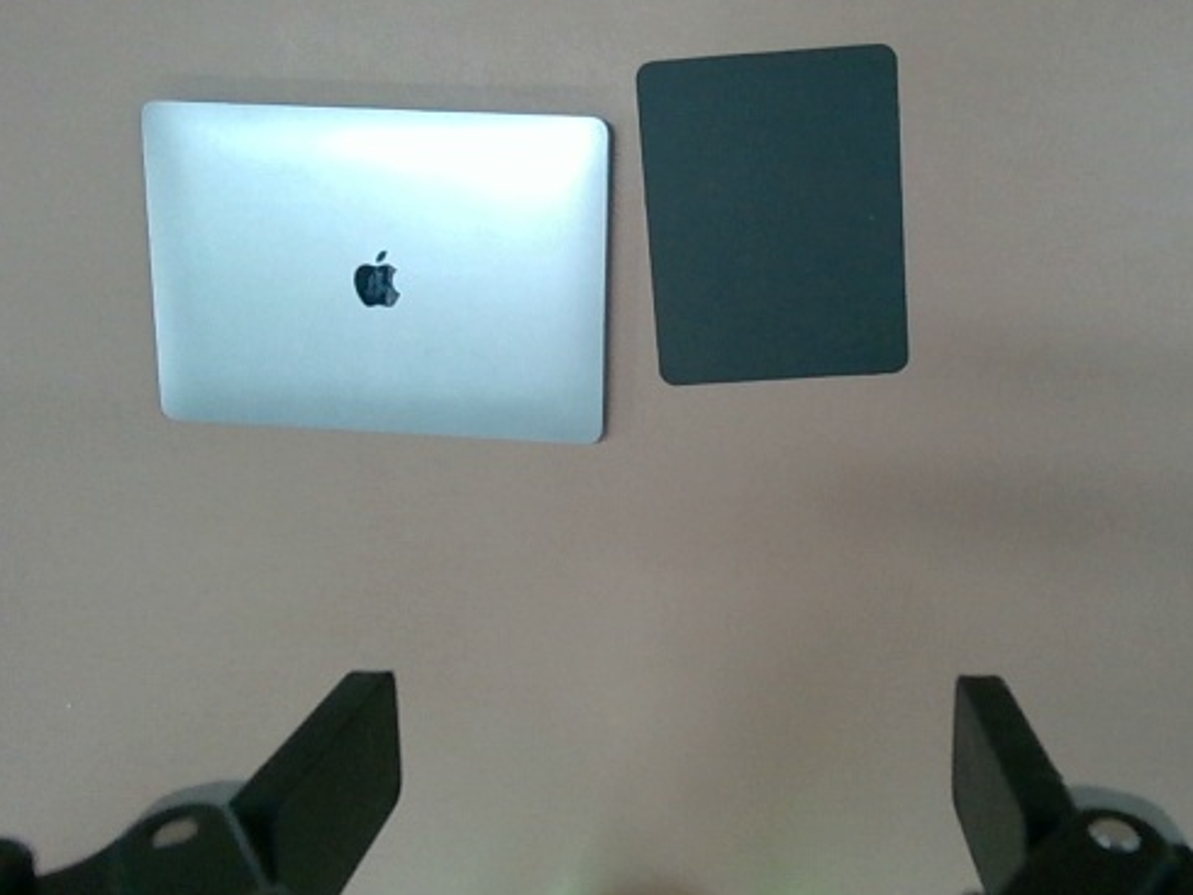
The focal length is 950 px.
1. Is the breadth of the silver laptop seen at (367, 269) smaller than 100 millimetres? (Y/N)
N.
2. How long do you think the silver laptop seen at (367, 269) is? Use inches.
Roughly 12.0 inches at its longest.
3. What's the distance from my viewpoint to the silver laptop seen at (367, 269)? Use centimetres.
Depth: 61.9 centimetres.
